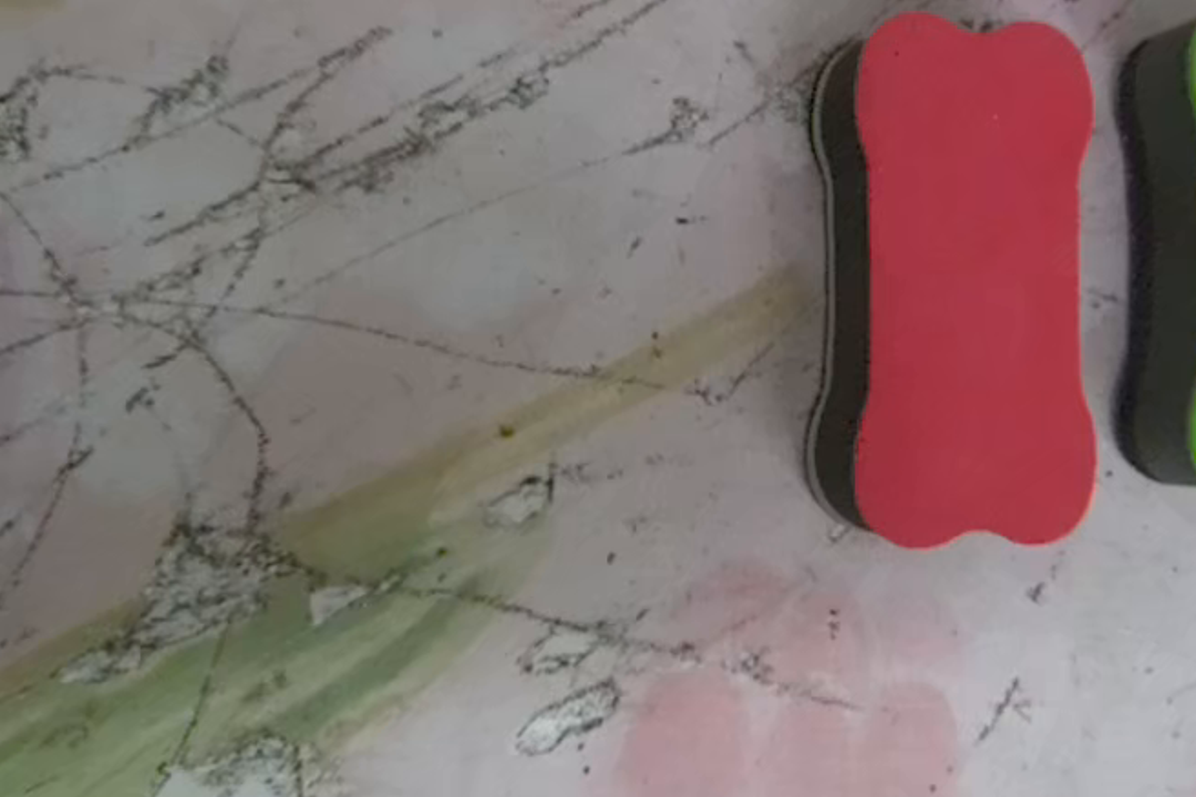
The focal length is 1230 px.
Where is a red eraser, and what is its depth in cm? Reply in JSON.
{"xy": [958, 115], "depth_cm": 17.7}
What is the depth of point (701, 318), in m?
0.187
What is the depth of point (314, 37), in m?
0.173
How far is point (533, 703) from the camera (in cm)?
17.7
